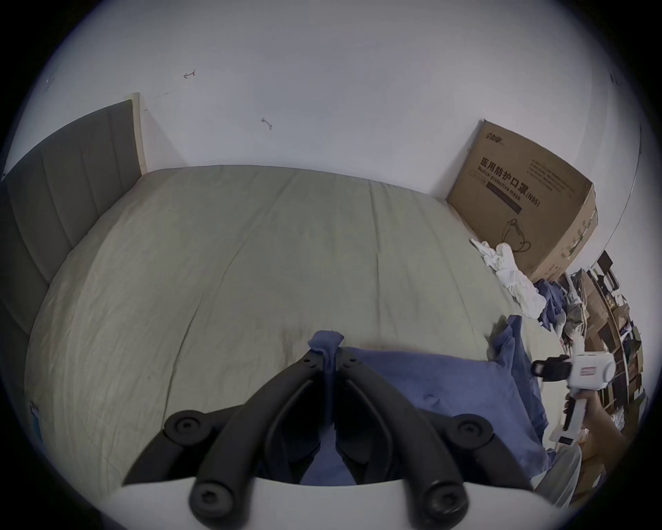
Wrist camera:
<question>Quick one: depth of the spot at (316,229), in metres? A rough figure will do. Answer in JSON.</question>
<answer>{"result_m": 0.44}</answer>
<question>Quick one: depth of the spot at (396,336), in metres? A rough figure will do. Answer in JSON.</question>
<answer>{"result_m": 0.29}</answer>
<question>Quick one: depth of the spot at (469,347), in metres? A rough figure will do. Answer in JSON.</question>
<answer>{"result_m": 0.30}</answer>
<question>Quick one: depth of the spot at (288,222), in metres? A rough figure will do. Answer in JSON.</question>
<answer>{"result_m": 0.44}</answer>
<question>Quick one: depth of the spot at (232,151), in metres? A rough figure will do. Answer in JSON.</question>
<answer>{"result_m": 0.63}</answer>
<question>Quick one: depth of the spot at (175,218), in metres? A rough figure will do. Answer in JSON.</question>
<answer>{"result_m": 0.37}</answer>
